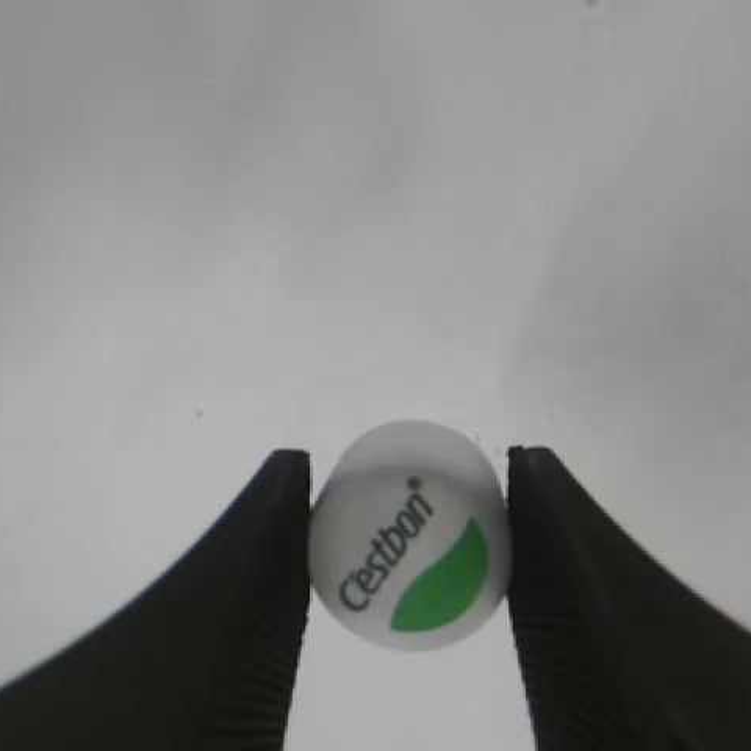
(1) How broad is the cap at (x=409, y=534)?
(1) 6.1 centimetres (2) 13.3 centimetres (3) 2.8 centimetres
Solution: (3) 2.8 centimetres
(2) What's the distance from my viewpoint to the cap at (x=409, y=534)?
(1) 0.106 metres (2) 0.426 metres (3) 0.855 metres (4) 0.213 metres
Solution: (1) 0.106 metres
